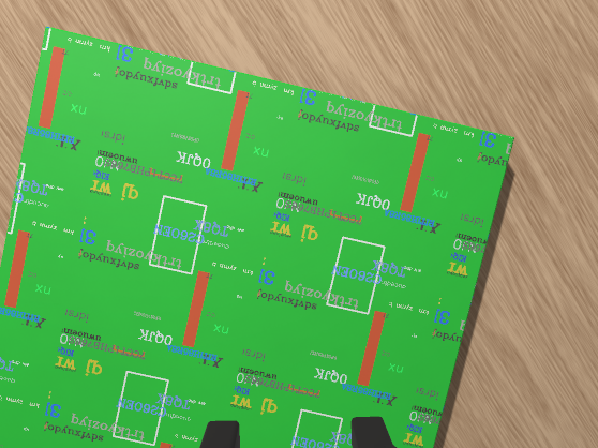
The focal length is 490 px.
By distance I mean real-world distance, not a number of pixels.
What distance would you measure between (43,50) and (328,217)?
165 millimetres

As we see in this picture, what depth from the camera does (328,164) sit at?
25.0 centimetres

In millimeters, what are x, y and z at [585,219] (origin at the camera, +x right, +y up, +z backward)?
(162, 3, -280)

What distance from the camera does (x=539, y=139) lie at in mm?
277

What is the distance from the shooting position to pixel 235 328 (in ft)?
0.833

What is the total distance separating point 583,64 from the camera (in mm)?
275

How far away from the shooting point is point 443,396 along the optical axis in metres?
0.259

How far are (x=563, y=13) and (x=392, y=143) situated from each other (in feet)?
0.407

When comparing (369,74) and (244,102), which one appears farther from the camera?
(369,74)

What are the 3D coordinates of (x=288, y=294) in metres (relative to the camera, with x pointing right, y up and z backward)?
(-0.005, -0.036, -0.254)

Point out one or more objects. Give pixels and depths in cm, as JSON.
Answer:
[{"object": "box", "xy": [223, 275], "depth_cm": 25.2}]

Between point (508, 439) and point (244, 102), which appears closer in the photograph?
point (244, 102)

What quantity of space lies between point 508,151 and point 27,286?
0.256m

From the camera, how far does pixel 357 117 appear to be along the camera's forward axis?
9.82 inches

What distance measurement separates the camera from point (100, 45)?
0.800 ft

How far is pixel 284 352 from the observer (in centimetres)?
25.5

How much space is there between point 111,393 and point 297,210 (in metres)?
0.137

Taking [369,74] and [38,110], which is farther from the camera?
[369,74]
